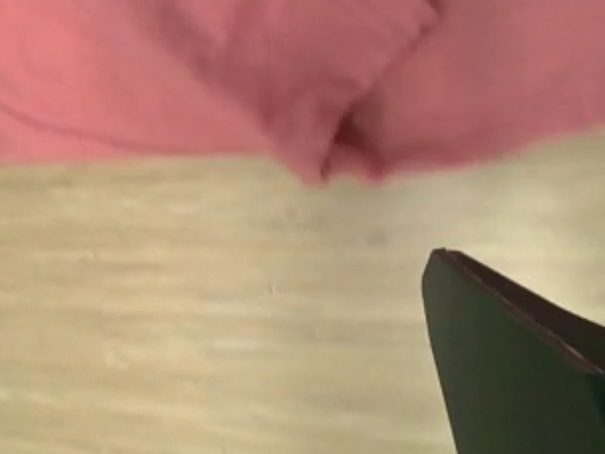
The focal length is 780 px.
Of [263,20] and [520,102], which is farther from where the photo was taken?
[263,20]

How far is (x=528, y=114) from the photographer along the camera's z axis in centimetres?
27.2

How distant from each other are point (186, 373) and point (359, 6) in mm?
173

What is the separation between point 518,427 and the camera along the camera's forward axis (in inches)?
4.33

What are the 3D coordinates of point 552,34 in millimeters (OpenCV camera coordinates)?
(82, -64, 263)

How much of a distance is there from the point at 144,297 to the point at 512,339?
9.90 inches

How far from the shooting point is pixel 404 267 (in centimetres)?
30.0

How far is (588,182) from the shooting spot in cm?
27.2

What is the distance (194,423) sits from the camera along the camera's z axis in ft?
1.146

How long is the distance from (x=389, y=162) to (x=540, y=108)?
54 millimetres

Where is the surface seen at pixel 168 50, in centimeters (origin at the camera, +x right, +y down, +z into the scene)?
(-5.4, -7.1, 30.5)

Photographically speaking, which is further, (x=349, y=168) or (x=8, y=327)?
(x=8, y=327)

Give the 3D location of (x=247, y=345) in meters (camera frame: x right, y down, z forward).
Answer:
(-0.024, 0.049, 0.331)

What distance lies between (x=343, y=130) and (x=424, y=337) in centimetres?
8.4

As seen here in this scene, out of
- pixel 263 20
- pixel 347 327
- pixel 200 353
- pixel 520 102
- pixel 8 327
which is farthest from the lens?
pixel 8 327

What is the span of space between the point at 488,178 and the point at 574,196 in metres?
0.028

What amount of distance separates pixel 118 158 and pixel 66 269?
62 millimetres

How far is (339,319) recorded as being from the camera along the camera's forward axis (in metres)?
0.314

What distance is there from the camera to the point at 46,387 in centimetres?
37.4

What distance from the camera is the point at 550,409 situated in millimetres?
100

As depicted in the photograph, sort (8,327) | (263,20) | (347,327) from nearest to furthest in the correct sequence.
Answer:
(263,20), (347,327), (8,327)

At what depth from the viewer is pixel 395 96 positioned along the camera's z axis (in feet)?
0.935

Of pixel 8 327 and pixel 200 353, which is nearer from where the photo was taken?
pixel 200 353
